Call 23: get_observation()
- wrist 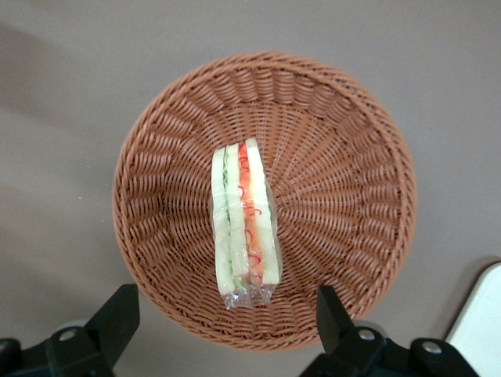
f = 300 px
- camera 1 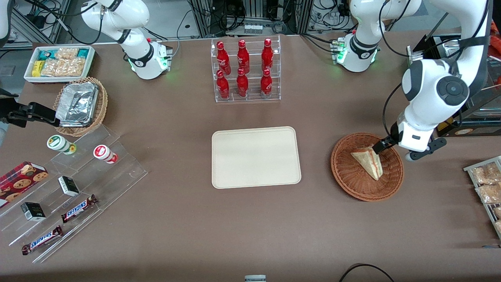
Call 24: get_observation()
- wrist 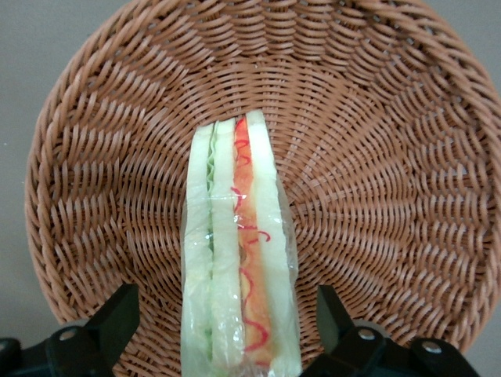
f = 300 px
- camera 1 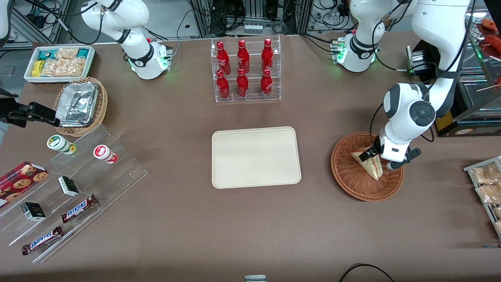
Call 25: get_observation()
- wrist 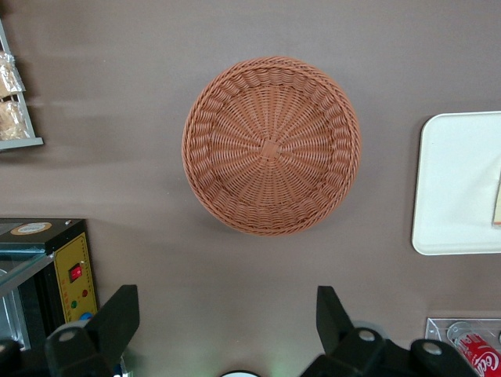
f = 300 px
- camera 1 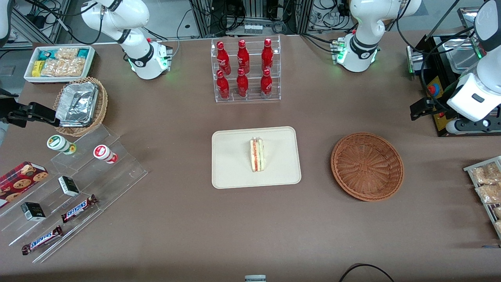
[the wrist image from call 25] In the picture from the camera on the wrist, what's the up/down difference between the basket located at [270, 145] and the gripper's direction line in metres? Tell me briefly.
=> Offset is 0.071 m up.
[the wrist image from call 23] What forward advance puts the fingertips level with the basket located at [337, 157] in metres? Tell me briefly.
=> Close to 0.172 m.
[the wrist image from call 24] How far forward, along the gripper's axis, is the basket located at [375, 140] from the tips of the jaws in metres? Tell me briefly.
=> Something like 0.061 m.
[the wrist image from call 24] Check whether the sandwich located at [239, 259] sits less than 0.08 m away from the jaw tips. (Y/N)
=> Y
